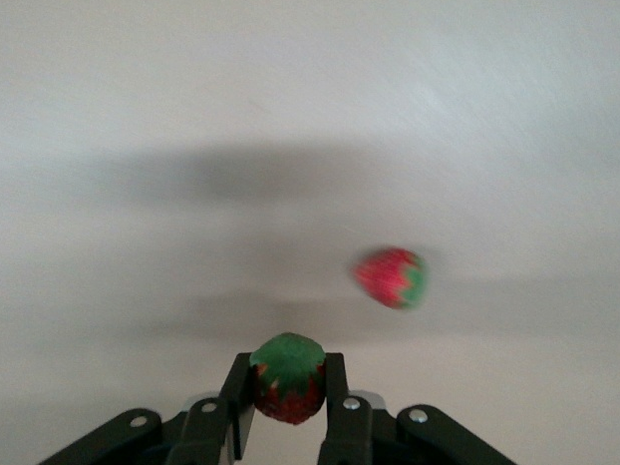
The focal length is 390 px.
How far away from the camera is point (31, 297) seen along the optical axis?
0.799ft

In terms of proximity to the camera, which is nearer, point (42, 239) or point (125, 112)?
point (125, 112)

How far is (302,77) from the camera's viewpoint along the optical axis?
19.7 centimetres

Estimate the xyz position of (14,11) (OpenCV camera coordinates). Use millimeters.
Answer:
(-154, -115, 203)

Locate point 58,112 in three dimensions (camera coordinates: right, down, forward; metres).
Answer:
(-0.139, -0.066, 0.214)

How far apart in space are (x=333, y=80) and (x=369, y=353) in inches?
6.09

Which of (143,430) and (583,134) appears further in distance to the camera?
(583,134)

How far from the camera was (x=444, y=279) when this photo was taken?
21.4cm

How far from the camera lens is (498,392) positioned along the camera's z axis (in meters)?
0.226

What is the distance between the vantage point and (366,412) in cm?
11.3

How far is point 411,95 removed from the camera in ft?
0.634

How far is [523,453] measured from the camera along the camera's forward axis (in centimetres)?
23.4

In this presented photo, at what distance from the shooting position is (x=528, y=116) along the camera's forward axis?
0.190 m

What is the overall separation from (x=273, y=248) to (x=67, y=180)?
0.126 m

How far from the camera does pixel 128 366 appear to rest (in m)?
0.248

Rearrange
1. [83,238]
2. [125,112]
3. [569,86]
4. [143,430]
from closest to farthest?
1. [143,430]
2. [569,86]
3. [125,112]
4. [83,238]

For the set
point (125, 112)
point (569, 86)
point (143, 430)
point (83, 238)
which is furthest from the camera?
point (83, 238)

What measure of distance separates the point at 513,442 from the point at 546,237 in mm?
130

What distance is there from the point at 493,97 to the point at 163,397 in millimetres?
263

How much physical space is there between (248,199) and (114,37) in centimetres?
10.9

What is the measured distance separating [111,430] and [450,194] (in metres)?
0.178

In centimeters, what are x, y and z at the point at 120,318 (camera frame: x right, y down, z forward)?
(-11.8, 5.4, 24.1)

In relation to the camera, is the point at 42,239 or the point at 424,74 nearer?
the point at 424,74
